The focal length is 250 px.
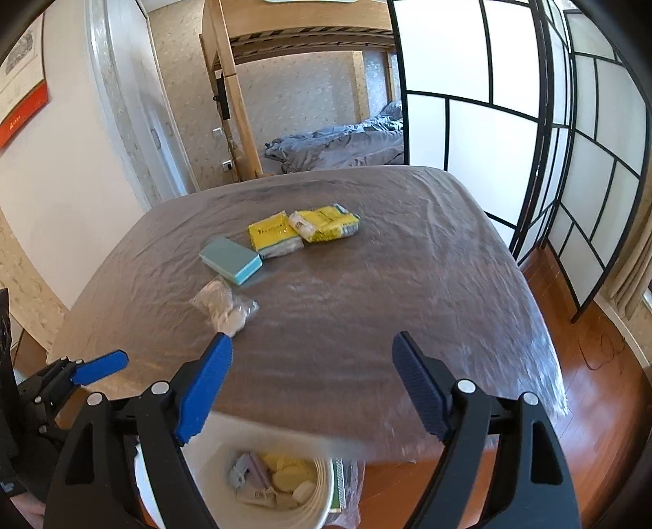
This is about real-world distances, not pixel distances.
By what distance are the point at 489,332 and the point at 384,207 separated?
224 millimetres

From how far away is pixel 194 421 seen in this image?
6.6cm

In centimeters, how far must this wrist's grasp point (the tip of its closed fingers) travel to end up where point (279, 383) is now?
8.3

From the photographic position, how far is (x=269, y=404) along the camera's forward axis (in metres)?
0.177

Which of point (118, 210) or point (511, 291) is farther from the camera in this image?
point (118, 210)

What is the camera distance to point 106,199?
51.2 centimetres

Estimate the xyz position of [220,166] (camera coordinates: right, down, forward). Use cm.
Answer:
(-102.1, -119.6, 241.1)

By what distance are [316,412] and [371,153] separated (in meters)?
1.631

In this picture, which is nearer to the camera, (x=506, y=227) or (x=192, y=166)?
(x=506, y=227)

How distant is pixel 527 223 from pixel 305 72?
2.585 metres

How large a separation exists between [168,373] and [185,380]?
0.572 feet

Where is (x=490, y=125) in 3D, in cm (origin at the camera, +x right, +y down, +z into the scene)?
(76.2, -65.5, 74.2)

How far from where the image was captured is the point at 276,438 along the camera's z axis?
0.159 m

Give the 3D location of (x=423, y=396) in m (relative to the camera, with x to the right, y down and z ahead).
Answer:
(0.039, 0.043, 0.077)

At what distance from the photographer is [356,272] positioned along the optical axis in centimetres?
26.1

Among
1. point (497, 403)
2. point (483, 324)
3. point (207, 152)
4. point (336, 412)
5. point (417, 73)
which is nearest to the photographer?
point (497, 403)

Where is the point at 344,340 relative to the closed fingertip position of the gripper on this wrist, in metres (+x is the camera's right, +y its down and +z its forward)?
(0.024, 0.018, 0.078)

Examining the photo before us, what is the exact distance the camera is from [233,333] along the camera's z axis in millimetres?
222

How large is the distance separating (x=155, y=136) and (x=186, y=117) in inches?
51.25

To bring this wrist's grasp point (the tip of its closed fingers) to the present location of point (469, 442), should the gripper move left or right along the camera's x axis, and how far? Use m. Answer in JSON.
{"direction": "right", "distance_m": 0.040}

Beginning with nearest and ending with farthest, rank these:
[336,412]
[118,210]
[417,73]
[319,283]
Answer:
[336,412], [319,283], [118,210], [417,73]

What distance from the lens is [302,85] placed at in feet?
7.187

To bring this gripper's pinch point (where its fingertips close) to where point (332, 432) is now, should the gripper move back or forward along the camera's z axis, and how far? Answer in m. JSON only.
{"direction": "forward", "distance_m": 0.026}

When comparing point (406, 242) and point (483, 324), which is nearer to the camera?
point (483, 324)

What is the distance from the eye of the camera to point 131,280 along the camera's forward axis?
33.0cm

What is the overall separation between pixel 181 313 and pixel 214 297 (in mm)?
57

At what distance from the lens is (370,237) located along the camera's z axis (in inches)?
11.68
